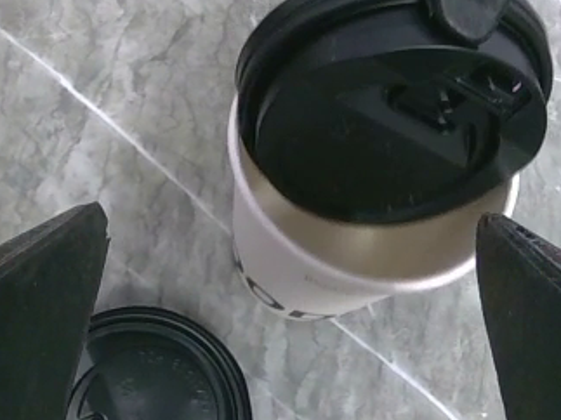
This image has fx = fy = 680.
In this photo, of point <268, 295> and point <428, 236>, the one closer to the camera is point <428, 236>.
The distance between the lens and point <47, 387> is 4.9 inches.
The distance from the camera to point <471, 294> minus the distance to point <77, 379> comes out to 1.7 inches.
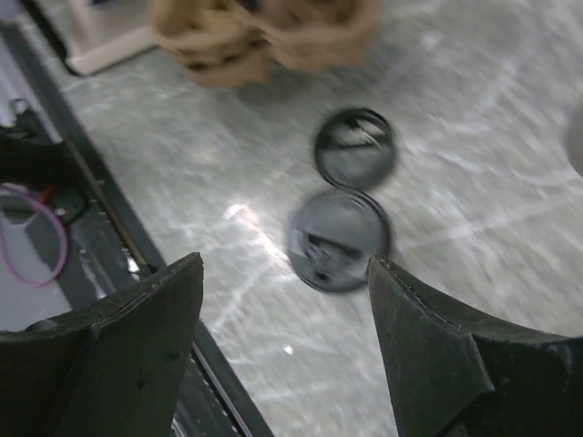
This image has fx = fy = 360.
In this photo, of point <201, 396> and point <132, 345>, the one closer to the camera is point <132, 345>.
The distance between the lens and point <83, 45> is 19.8 inches.
The distance from the camera to point <30, 289> minus the distance to point <344, 143> comes out to 4.3 inches.
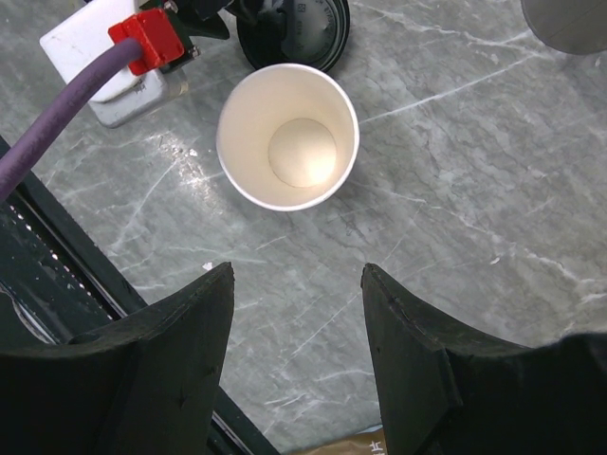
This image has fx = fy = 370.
In this photo, of point <395, 19> and point <113, 400>, the one closer to the camera is point <113, 400>.
The distance between the lens and point <227, 241> is 13.8 inches.
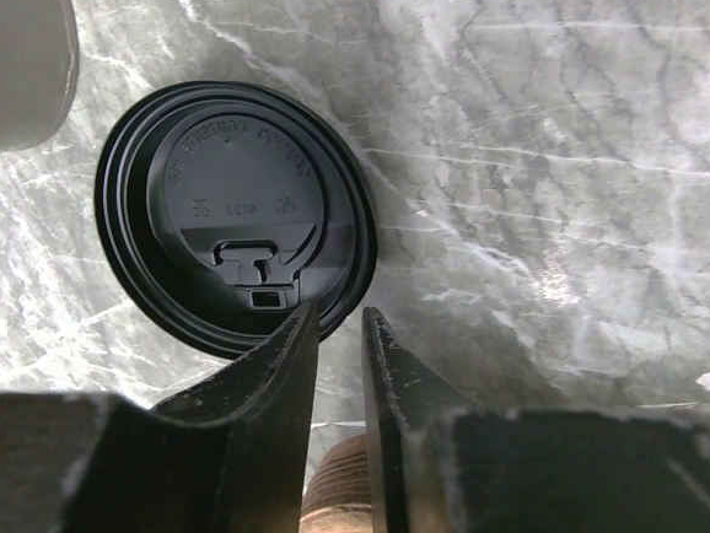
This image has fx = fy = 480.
In this photo, of point <145, 448> and point <433, 205>, the one closer to the camera is point <145, 448>.
The distance between the lens and point <62, 20> is 6.5 inches.
